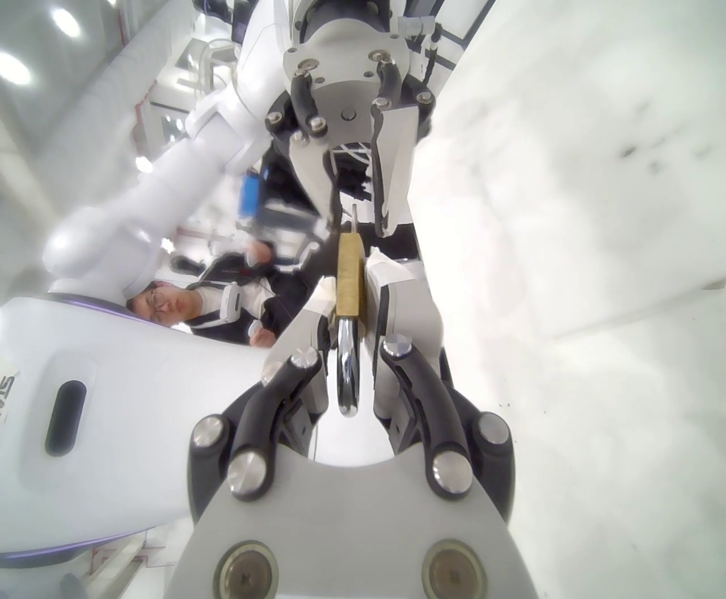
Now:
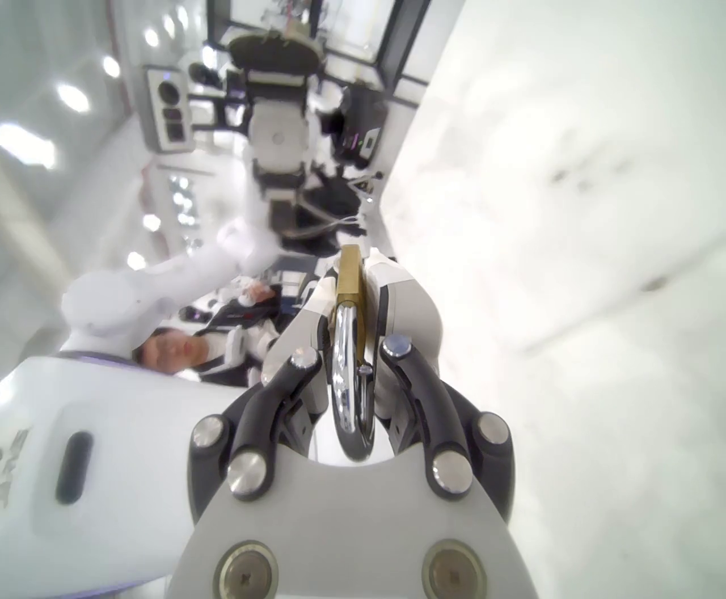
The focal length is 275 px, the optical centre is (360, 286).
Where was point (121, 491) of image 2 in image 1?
[116, 445]
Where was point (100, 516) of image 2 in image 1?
[93, 469]
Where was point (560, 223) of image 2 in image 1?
[621, 205]
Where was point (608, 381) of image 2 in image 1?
[647, 378]
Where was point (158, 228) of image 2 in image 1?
[151, 172]
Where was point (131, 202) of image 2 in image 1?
[123, 140]
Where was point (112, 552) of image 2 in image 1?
[104, 506]
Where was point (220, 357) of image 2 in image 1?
[215, 312]
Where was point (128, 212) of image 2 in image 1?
[119, 152]
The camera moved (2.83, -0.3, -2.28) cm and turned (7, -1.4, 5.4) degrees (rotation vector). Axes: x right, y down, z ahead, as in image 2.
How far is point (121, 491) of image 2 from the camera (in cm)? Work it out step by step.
Same point in image 1: (116, 445)
Lens distortion: too large to triangulate
Depth by eye ≈ 25.9 cm
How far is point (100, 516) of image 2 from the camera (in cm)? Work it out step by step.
Same point in image 1: (93, 469)
Lens distortion: too large to triangulate
Depth by eye ≈ 24.0 cm
